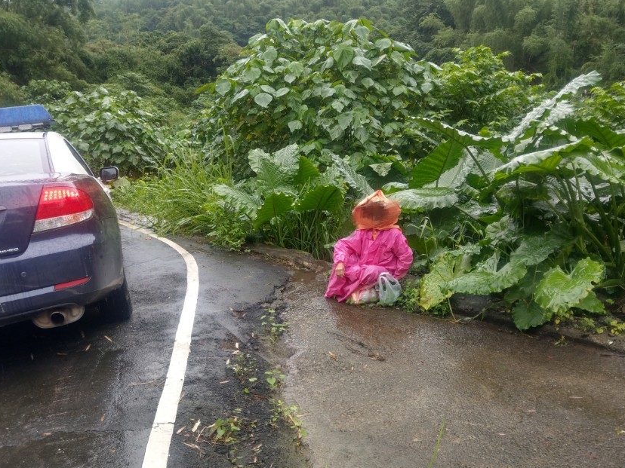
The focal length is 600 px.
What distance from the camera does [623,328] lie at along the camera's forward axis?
13.5ft

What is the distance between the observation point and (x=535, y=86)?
9870mm

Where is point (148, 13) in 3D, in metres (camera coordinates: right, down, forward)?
(-16.49, -22.22, 60.96)

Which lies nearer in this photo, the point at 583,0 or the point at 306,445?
the point at 306,445

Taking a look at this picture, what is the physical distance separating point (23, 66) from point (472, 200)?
37.0 metres

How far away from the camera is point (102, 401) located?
3454mm

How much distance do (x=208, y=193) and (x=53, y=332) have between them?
417 cm

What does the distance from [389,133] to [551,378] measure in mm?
4668

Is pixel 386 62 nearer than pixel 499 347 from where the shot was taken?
No

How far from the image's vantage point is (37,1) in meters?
36.5

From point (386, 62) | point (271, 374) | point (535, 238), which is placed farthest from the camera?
point (386, 62)

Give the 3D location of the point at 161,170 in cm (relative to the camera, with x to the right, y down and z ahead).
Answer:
(-259, -109, 1036)

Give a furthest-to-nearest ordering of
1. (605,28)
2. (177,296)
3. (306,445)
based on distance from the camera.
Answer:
(605,28) → (177,296) → (306,445)

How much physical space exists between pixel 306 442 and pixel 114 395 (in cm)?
126

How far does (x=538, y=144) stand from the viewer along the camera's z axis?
429 cm

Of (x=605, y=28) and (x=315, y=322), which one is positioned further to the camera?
(x=605, y=28)

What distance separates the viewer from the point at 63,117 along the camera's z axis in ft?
48.8

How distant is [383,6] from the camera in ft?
179

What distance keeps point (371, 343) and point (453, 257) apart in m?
1.25

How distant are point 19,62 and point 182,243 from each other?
33462 mm

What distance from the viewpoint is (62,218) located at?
12.2ft

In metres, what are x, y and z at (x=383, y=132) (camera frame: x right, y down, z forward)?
(0.93, -1.34, 7.90)

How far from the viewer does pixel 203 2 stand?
194 ft
